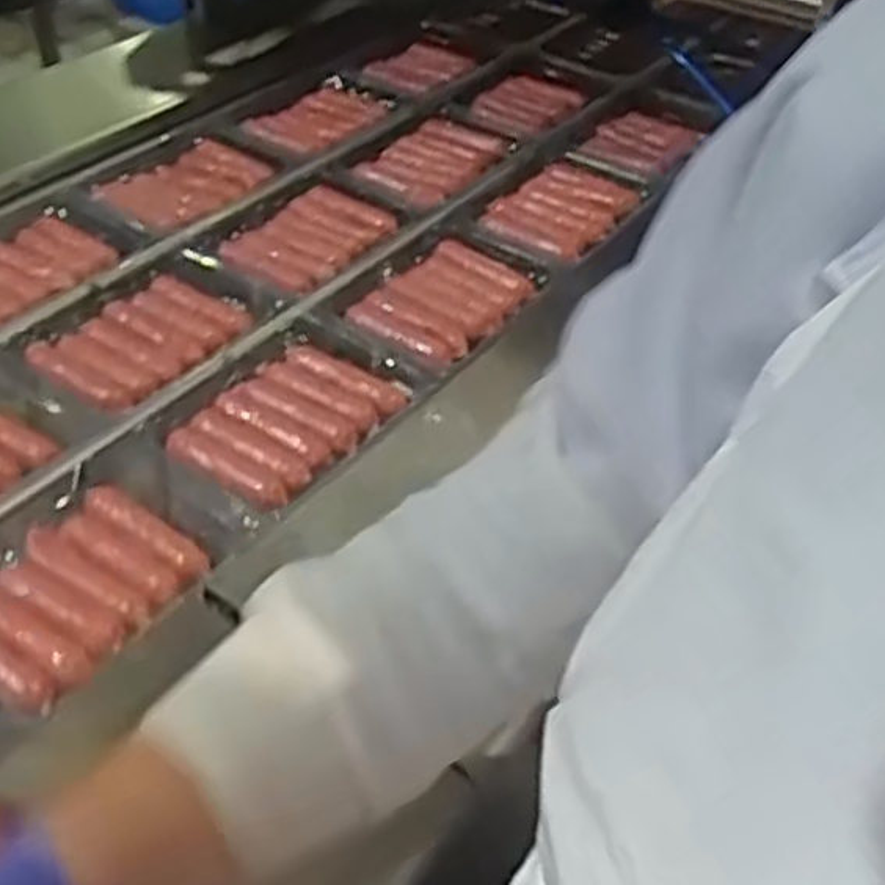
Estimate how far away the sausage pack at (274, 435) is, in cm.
69.4
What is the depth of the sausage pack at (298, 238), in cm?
87.0
